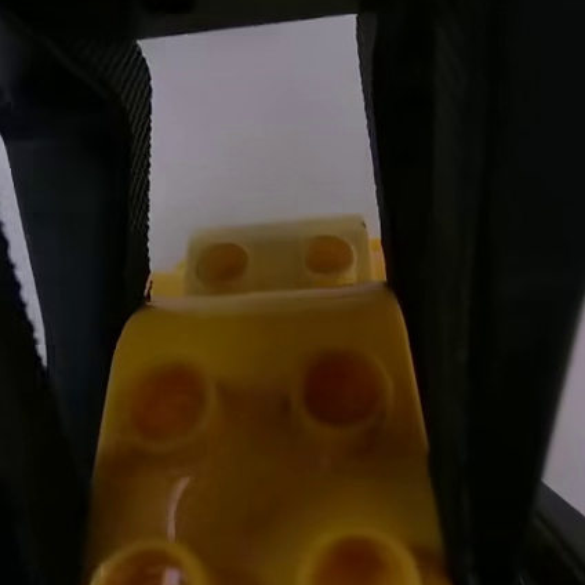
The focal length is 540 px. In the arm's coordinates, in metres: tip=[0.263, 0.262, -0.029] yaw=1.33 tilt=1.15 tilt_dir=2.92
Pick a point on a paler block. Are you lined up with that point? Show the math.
Paler block: pixel (275, 254)
Spot straight below the gripper: (303, 483)
Error right in the image ≈ -0.002 m
Error up in the image ≈ 0.024 m
Image right, in the arm's axes = (cos(yaw), sin(yaw)) = (cos(1.33), sin(1.33)) = (0.238, 0.971)
Image up, in the arm's axes = (-sin(yaw), cos(yaw)) = (-0.971, 0.238)
Move = error right · image right + error up · image up = -0.002 · (0.238, 0.971) + 0.024 · (-0.971, 0.238) = (-0.024, 0.004) m
Target = tip + move = (0.263, 0.262) + (-0.024, 0.004) = (0.239, 0.266) m
Length of the move = √((-0.024)² + 0.004²) = 0.024 m
Lined up (within 0.02 m)? 0.024 ≥ 0.02, so no
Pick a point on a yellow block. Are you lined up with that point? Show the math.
Yellow block: pixel (255, 484)
Spot straight below the gripper: (303, 483)
Error right in the image ≈ -0.003 m
Error up in the image ≈ -0.014 m
Image right, in the arm's axes = (cos(yaw), sin(yaw)) = (cos(1.33), sin(1.33)) = (0.238, 0.971)
Image up, in the arm's axes = (-sin(yaw), cos(yaw)) = (-0.971, 0.238)
Move = error right · image right + error up · image up = -0.003 · (0.238, 0.971) + (-0.014) · (-0.971, 0.238) = (0.013, -0.006) m
Target = tip + move = (0.263, 0.262) + (0.013, -0.006) = (0.276, 0.256) m
Length of the move = √(0.013² + (-0.006)²) = 0.014 m
Lined up (within 0.02 m)? 0.014 < 0.02, so yes
